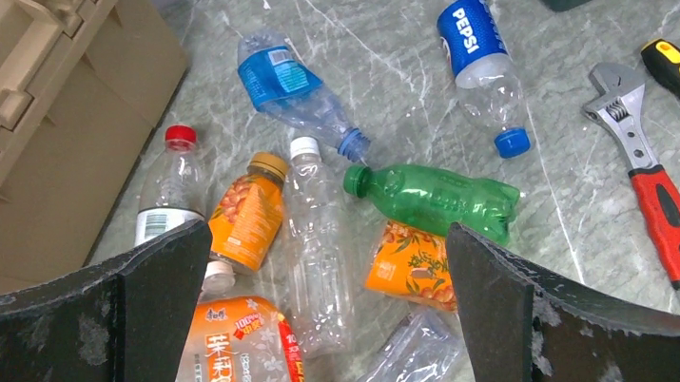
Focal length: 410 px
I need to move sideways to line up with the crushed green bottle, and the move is eight centimetres right.
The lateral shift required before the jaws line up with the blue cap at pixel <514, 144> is seventeen centimetres right.
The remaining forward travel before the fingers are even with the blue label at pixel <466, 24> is thirty-one centimetres.
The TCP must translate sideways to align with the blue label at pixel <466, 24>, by thirteen centimetres right.
